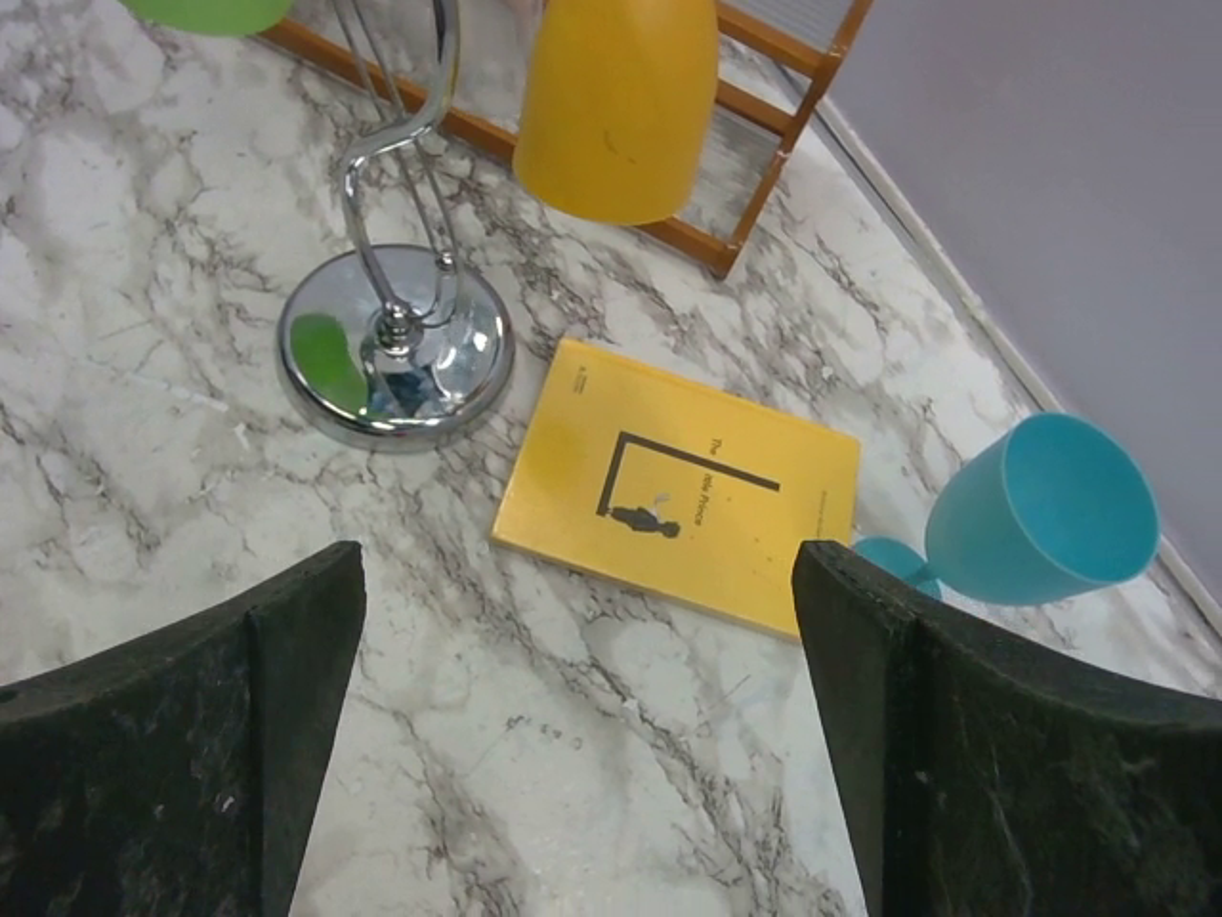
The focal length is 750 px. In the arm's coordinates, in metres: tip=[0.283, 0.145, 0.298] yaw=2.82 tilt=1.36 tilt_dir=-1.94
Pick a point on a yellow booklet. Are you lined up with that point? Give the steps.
Yellow booklet: pixel (655, 482)
Spot straight below the gripper: (478, 736)
Error right in the image ≈ 0.097 m
Error up in the image ≈ 0.148 m
Image right, in the arm's axes = (cos(yaw), sin(yaw)) = (cos(2.82), sin(2.82)) = (-0.949, 0.316)
Image up, in the arm's axes = (-sin(yaw), cos(yaw)) = (-0.316, -0.949)
Move = error right * image right + error up * image up = 0.097 * (-0.949, 0.316) + 0.148 * (-0.316, -0.949) = (-0.139, -0.110) m
Target = tip + move = (0.283, 0.145) + (-0.139, -0.110) = (0.144, 0.035) m
Length of the move = sqrt((-0.139)^2 + (-0.110)^2) = 0.177 m
Lined up (within 0.02 m)? 0.177 >= 0.02, so no
